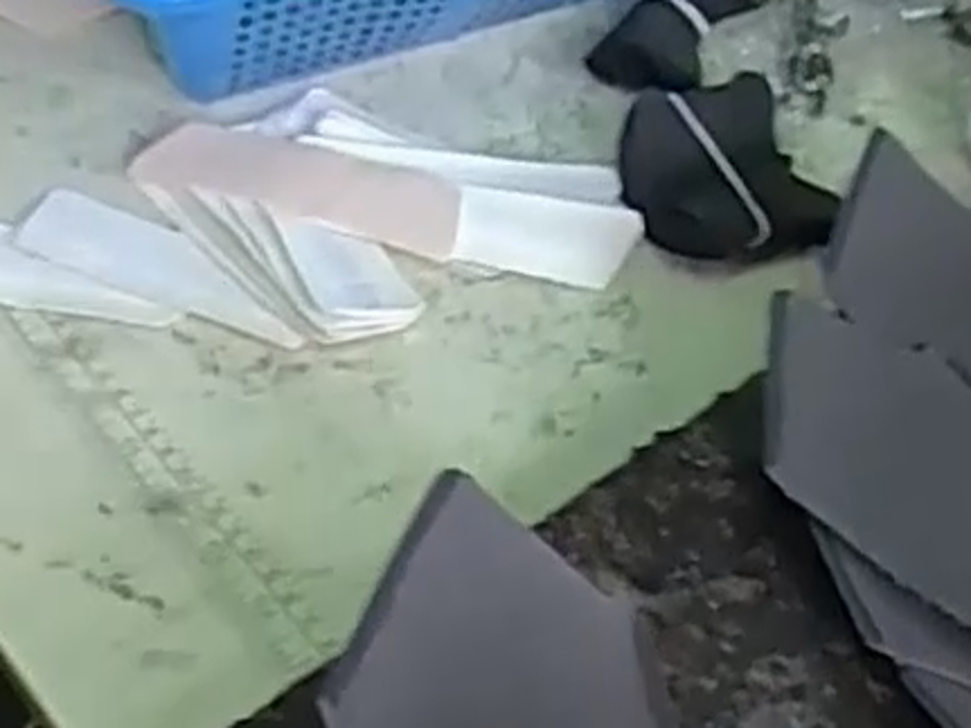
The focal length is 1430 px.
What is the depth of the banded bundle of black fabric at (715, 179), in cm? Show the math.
Endpoints: (621, 200), (840, 200)
Actual size: about 8.2 cm
Size in the image = 840 - 621 = 219 px
Distance = focal length * actual size / size in the image = 1430 * 8.2 / 219 = 53.5 cm
